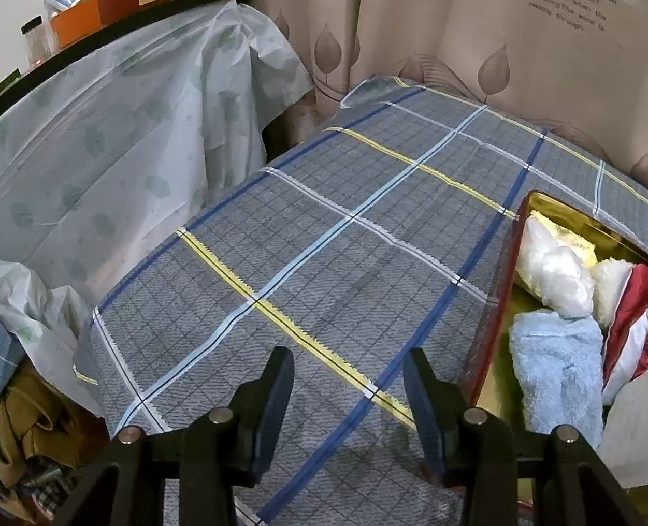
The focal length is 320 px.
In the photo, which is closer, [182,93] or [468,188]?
[468,188]

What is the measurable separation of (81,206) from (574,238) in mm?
762

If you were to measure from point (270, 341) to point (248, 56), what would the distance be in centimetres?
65.2

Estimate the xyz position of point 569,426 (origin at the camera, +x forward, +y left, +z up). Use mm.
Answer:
(59, -66, -45)

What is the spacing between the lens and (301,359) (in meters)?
0.195

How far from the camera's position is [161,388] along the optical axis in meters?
0.180

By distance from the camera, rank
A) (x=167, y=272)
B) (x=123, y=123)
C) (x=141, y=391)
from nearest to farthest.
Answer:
(x=141, y=391) → (x=167, y=272) → (x=123, y=123)

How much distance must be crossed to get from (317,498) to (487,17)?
1.924 feet

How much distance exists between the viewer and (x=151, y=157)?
56.6cm

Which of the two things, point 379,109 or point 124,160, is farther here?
point 124,160

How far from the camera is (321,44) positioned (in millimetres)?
438

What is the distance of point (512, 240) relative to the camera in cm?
20.3

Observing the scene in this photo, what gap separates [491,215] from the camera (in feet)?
0.889

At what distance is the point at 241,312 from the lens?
0.216 m

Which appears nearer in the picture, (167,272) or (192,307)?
(192,307)

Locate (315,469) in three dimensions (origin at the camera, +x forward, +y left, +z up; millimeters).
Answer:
(151, 7, -116)

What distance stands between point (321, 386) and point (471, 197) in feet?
0.747

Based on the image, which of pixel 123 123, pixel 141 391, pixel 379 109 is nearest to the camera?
pixel 141 391

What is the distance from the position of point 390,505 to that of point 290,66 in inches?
30.75

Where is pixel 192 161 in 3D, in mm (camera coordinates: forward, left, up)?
(597, 274, 209)

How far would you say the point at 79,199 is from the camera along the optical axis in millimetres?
485

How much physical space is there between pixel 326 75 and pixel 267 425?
1.795 feet

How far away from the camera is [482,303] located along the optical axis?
0.705 feet
